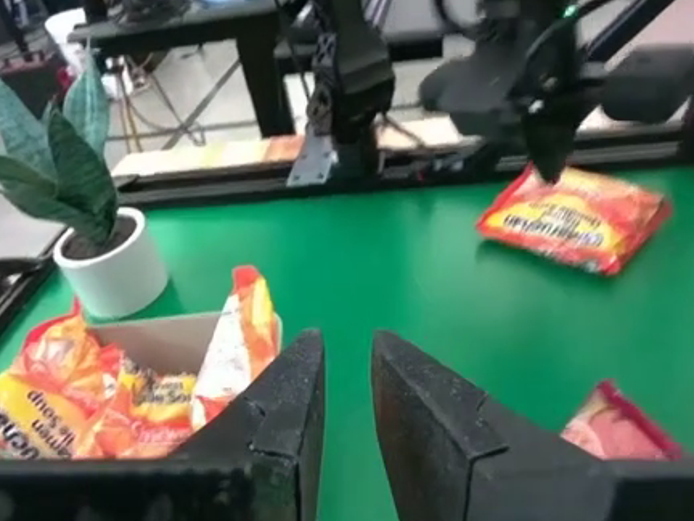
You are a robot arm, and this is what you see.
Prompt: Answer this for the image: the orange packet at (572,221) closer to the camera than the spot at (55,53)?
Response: Yes.

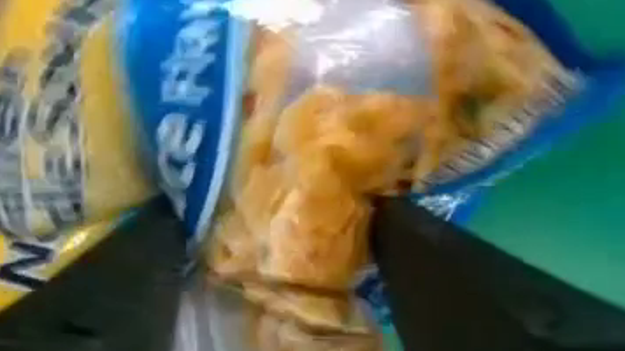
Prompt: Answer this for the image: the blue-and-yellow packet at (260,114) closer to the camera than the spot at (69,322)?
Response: No.

